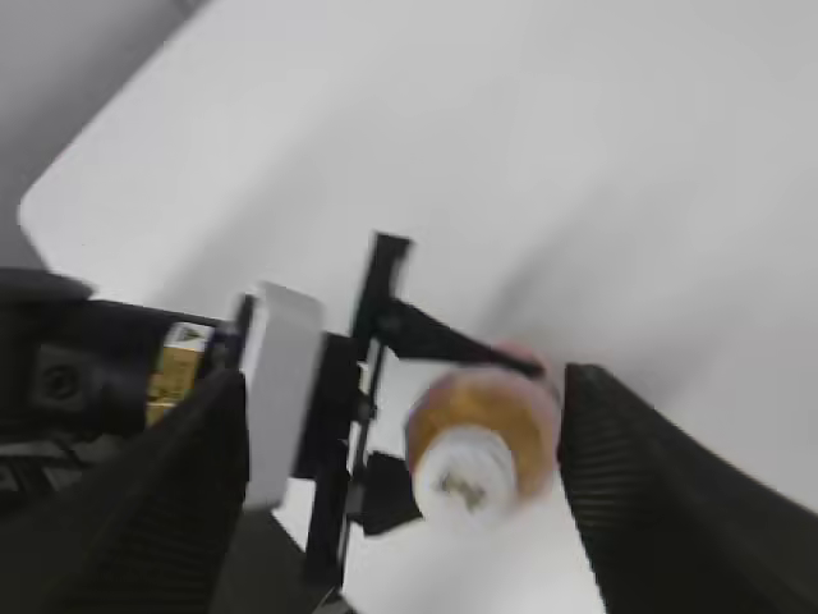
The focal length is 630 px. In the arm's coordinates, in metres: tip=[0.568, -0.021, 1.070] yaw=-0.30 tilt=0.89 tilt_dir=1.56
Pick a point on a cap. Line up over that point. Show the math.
Cap: at (467, 481)
Going straight down, the gripper lands at: (494, 467)
Gap right in the picture ≈ -0.009 m
Gap up in the picture ≈ -0.004 m
Picture right, in the arm's axes = (cos(yaw), sin(yaw)) = (cos(-0.30), sin(-0.30)) = (0.955, -0.296)
Picture up, in the arm's axes = (-sin(yaw), cos(yaw)) = (0.296, 0.955)
Move = gap right · picture right + gap up · picture up = -0.009 · (0.955, -0.296) + (-0.004) · (0.296, 0.955) = (-0.010, -0.001) m
Goal = tip + move = (0.568, -0.021) + (-0.010, -0.001) = (0.558, -0.022) m
Length of the move = √((-0.010)² + (-0.001)²) = 0.010 m
Lined up before the move (within 0.02 m)? 0.010 < 0.02, so yes
